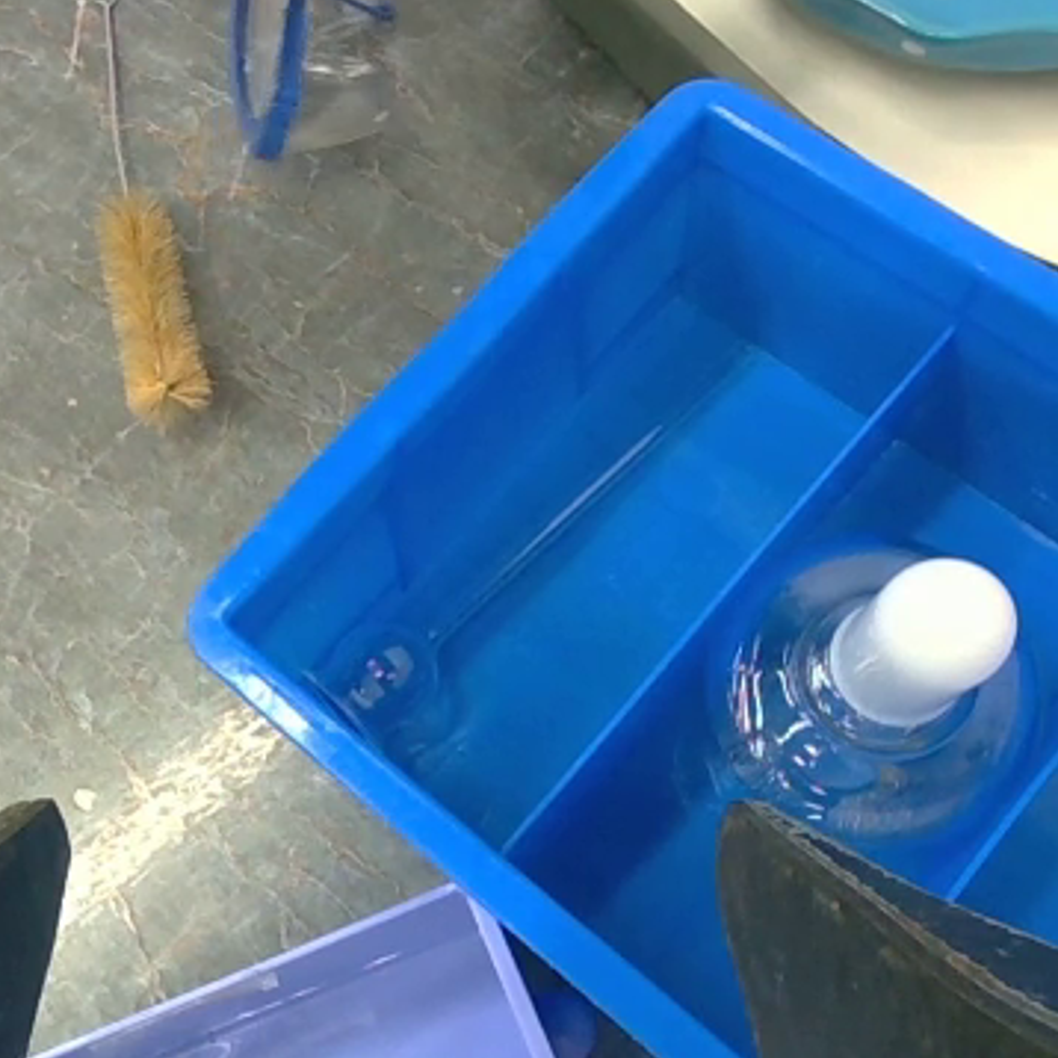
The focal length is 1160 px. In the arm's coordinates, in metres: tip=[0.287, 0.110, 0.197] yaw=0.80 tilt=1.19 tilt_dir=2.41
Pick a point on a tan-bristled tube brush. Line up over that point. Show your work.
Tan-bristled tube brush: at (143, 261)
Spot straight below the gripper: (461, 955)
Offset right in the image ≈ -0.099 m
Offset up in the image ≈ 0.226 m
Image right, in the arm's axes = (cos(yaw), sin(yaw)) = (cos(0.80), sin(0.80)) = (0.697, 0.717)
Image up, in the arm's axes = (-sin(yaw), cos(yaw)) = (-0.717, 0.697)
Move = offset right * image right + offset up * image up = -0.099 * (0.697, 0.717) + 0.226 * (-0.717, 0.697) = (-0.231, 0.087) m
Target = tip + move = (0.287, 0.110) + (-0.231, 0.087) = (0.056, 0.197) m
Distance to move = sqrt((-0.231)^2 + 0.087^2) = 0.247 m
Lined up before moving (within 0.02 m)? 0.247 >= 0.02, so no
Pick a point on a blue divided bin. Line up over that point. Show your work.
Blue divided bin: at (746, 362)
Spot straight below the gripper: (461, 955)
Offset right in the image ≈ 0.093 m
Offset up in the image ≈ 0.175 m
Image right, in the arm's axes = (cos(yaw), sin(yaw)) = (cos(0.80), sin(0.80)) = (0.697, 0.717)
Image up, in the arm's axes = (-sin(yaw), cos(yaw)) = (-0.717, 0.697)
Move = offset right * image right + offset up * image up = 0.093 * (0.697, 0.717) + 0.175 * (-0.717, 0.697) = (-0.061, 0.189) m
Target = tip + move = (0.287, 0.110) + (-0.061, 0.189) = (0.226, 0.299) m
Distance to move = sqrt((-0.061)^2 + 0.189^2) = 0.199 m
Lined up before moving (within 0.02 m)? 0.199 >= 0.02, so no
